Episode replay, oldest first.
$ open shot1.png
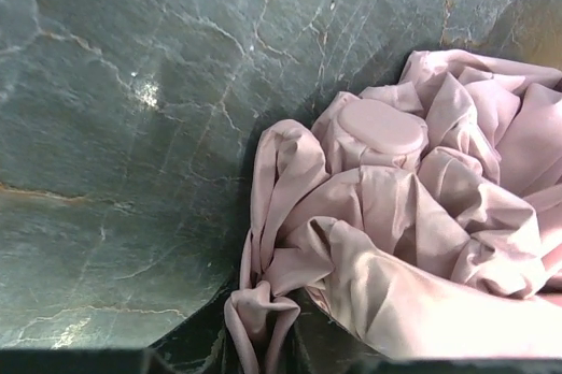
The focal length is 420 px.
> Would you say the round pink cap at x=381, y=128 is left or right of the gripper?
Right.
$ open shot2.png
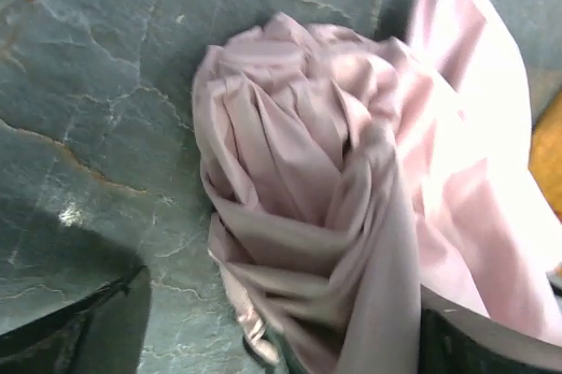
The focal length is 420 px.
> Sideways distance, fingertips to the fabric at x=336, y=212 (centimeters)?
Right 2.1 centimetres.
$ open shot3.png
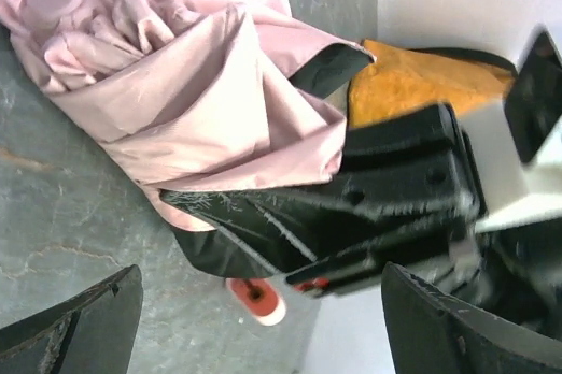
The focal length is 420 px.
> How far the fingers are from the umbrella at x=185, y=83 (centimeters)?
7.1 centimetres.
